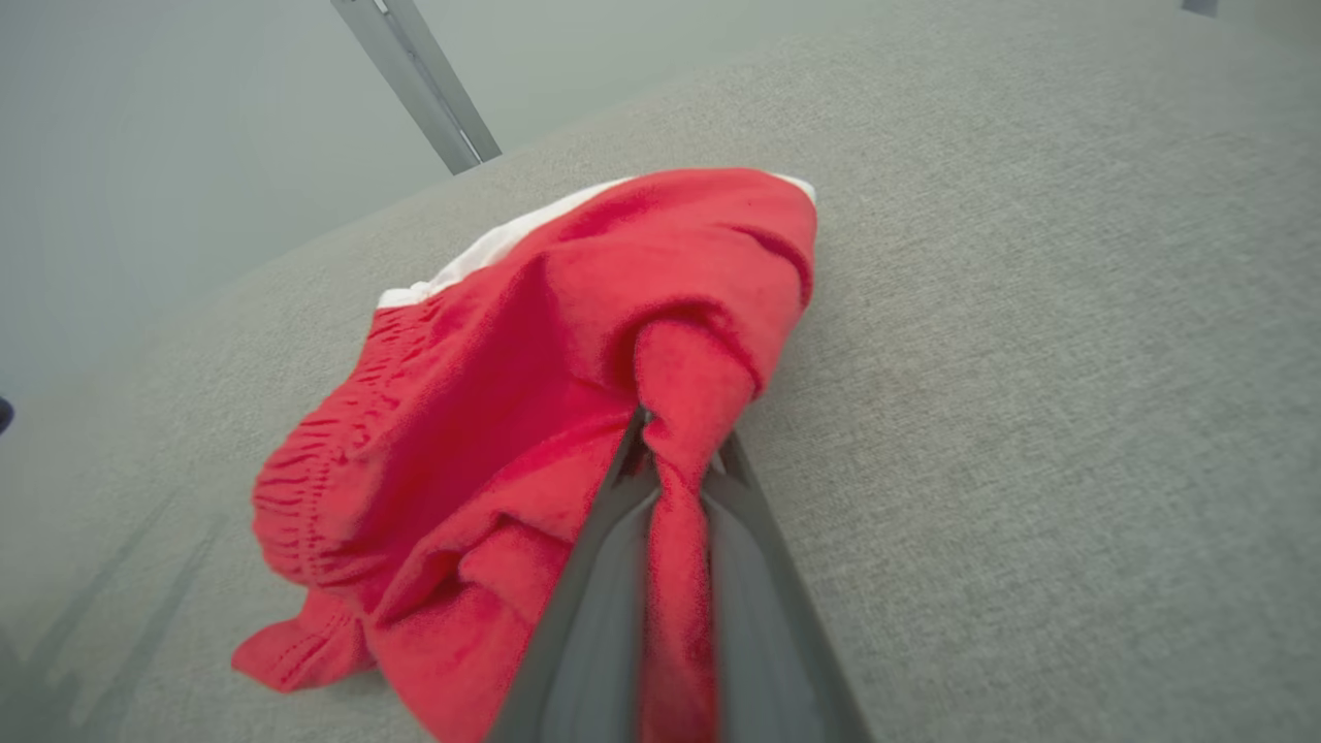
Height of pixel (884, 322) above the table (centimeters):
0.0
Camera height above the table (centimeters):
13.0
